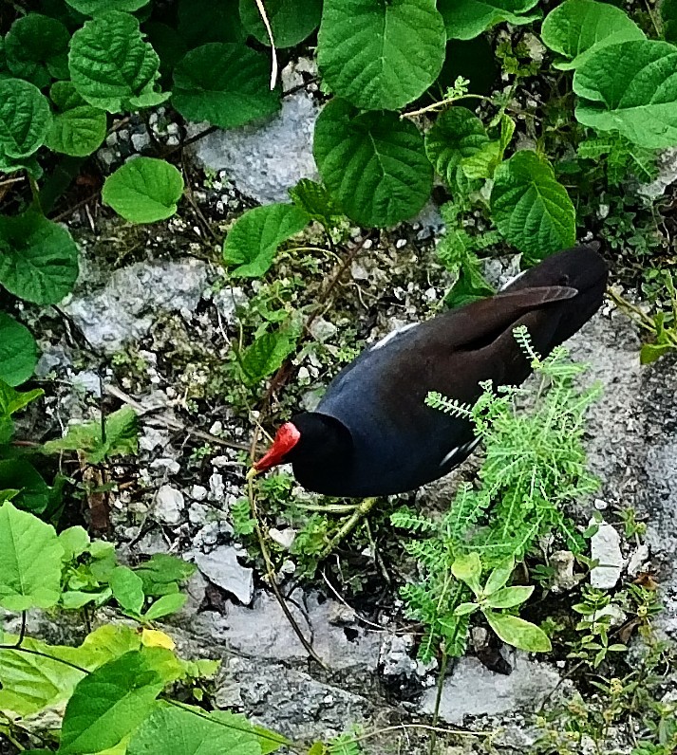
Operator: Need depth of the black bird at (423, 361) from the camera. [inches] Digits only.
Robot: 39.8
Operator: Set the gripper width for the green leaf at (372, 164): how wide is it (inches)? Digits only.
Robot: 4.1
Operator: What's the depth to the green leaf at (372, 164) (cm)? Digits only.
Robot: 107.6
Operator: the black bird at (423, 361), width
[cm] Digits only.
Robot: 9.7
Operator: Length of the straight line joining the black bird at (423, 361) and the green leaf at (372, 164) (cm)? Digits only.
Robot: 16.5
